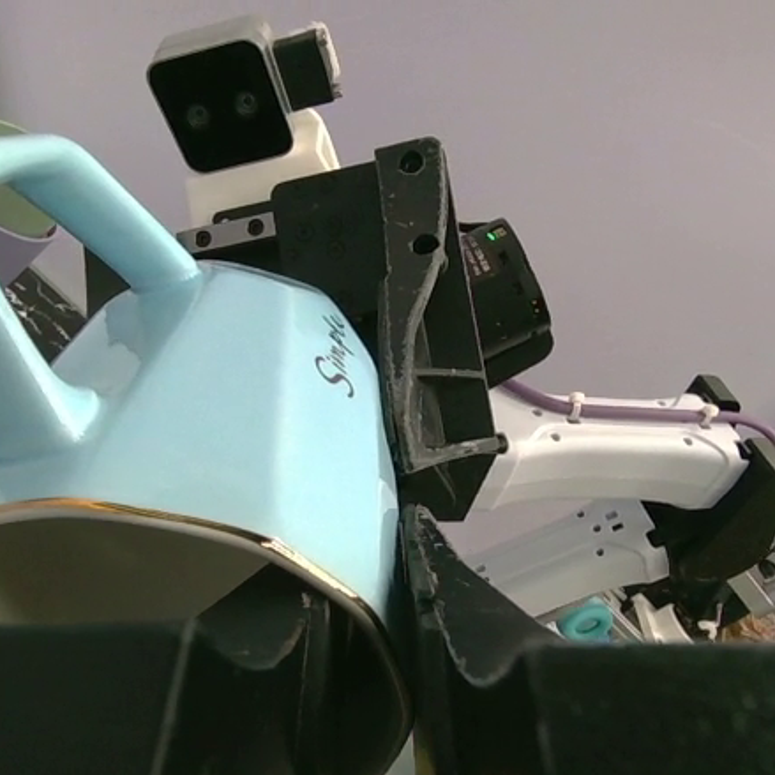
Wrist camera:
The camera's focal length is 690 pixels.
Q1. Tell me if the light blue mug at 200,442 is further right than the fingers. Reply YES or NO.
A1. NO

